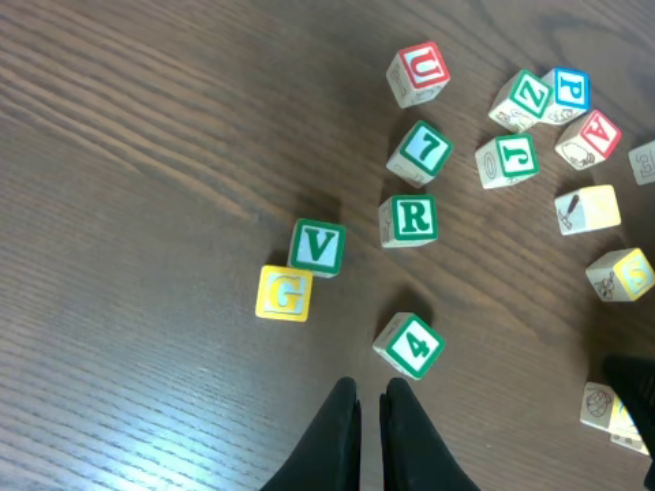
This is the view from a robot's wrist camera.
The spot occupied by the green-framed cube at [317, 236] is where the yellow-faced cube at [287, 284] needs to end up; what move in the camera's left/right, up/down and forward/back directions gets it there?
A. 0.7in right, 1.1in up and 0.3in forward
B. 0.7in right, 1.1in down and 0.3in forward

A. 0.7in right, 1.1in up and 0.3in forward

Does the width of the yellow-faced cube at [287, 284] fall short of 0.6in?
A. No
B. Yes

A. No

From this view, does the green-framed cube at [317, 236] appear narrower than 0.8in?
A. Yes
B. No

B. No

